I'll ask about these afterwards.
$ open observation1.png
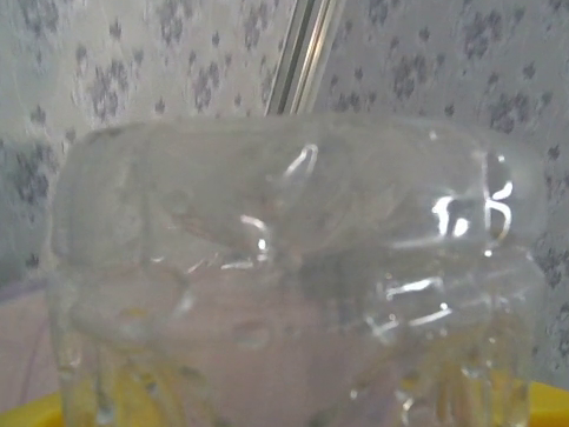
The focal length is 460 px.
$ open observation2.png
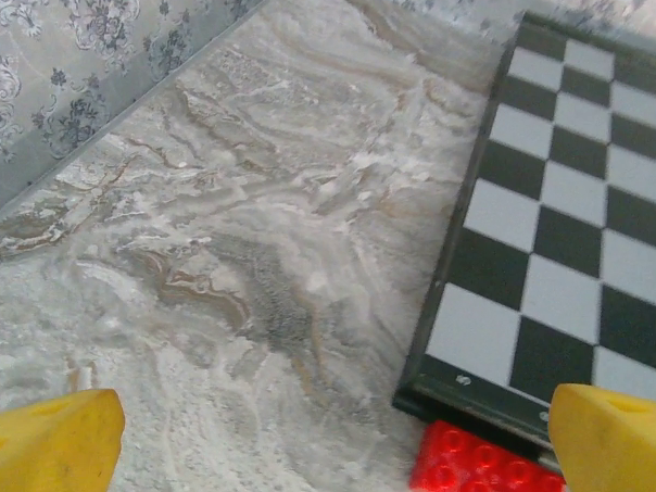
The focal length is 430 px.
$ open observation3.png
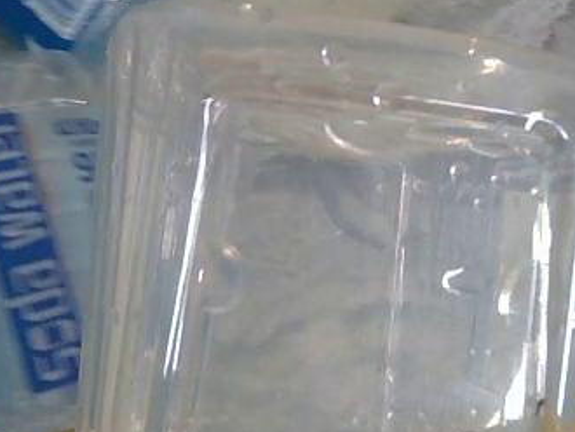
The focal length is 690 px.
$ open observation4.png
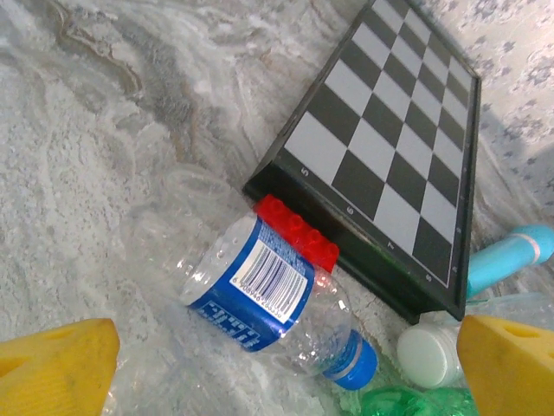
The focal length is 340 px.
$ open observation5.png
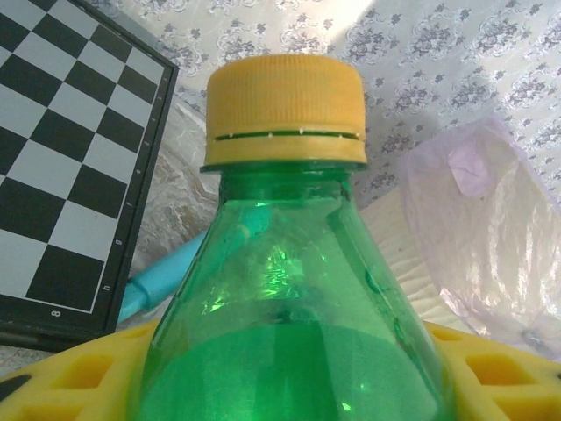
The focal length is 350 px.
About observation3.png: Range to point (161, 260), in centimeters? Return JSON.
{"value_cm": 6.2}
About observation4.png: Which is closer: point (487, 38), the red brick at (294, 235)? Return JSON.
{"value": "red brick at (294, 235)"}
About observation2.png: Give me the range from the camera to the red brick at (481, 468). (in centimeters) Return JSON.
{"value_cm": 18.9}
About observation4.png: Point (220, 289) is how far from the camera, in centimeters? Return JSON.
{"value_cm": 14.6}
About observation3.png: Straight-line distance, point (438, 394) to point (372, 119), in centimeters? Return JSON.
{"value_cm": 2.8}
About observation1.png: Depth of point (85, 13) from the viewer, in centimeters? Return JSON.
{"value_cm": 33.2}
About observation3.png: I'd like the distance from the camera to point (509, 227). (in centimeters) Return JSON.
{"value_cm": 7.0}
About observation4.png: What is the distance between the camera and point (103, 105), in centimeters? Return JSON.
{"value_cm": 20.0}
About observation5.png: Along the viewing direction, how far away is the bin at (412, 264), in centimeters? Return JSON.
{"value_cm": 33.9}
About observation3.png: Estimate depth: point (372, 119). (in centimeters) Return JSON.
{"value_cm": 6.5}
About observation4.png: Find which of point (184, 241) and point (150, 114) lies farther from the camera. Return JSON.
{"value": "point (150, 114)"}
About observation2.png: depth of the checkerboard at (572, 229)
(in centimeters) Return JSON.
{"value_cm": 24.7}
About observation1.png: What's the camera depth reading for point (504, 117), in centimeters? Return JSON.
{"value_cm": 46.0}
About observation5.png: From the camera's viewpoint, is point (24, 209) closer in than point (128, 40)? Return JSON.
{"value": true}
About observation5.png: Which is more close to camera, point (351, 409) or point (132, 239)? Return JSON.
{"value": "point (351, 409)"}
